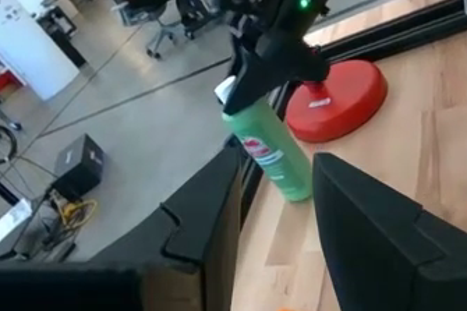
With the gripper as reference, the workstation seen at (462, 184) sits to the right.
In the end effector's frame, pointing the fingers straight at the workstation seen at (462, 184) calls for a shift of 8 in to the right and 7 in down.
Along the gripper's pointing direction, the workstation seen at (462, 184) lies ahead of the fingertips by 11 in.
